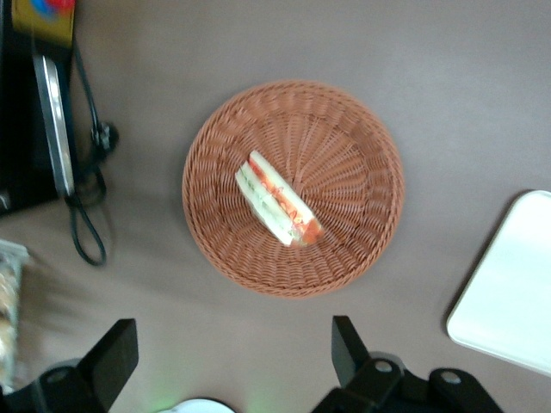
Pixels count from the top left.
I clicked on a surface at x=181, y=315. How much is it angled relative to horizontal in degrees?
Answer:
0°.
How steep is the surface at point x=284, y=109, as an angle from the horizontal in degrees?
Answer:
52°.
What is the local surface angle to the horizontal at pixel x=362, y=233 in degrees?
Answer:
57°.
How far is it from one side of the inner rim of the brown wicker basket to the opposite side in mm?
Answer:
276 mm.
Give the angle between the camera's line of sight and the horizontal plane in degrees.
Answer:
75°.
